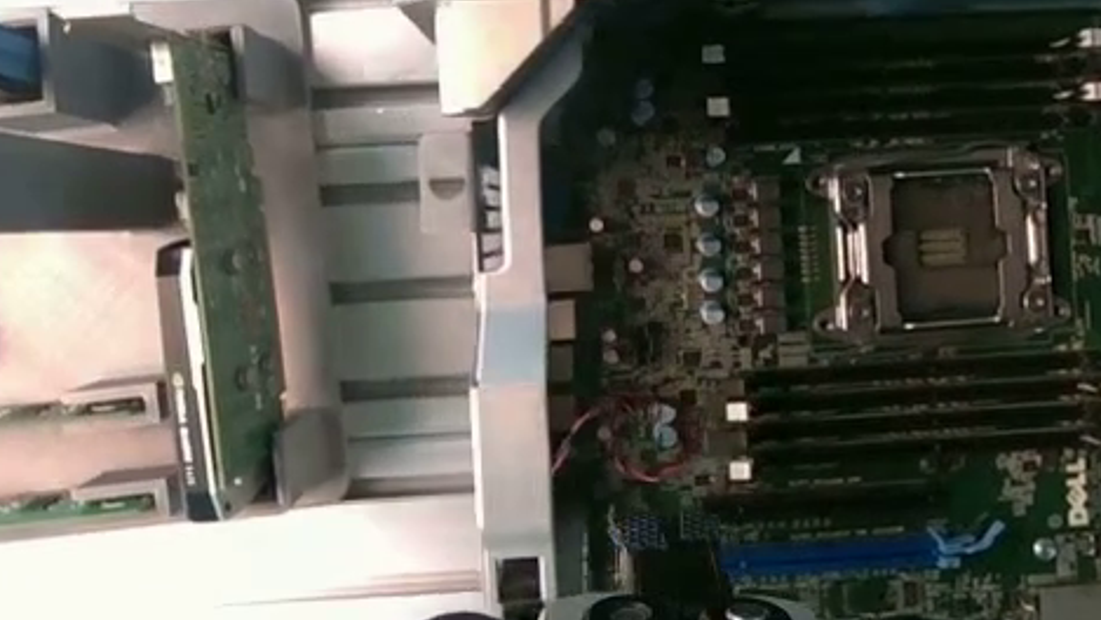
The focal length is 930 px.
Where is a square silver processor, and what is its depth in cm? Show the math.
Pixel: (942, 233)
Opposite edges: (834, 249), (1047, 237)
Size in pixels = sqrt((1047 - 834)**2 + (249 - 237)**2) = 213 px
True size ~ 8.5 cm
Depth = focal length * true size / size in pixels = 930 * 8.5 / 213 = 37.1 cm
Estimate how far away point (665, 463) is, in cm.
35.9
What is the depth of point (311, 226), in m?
0.375
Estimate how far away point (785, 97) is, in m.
0.363
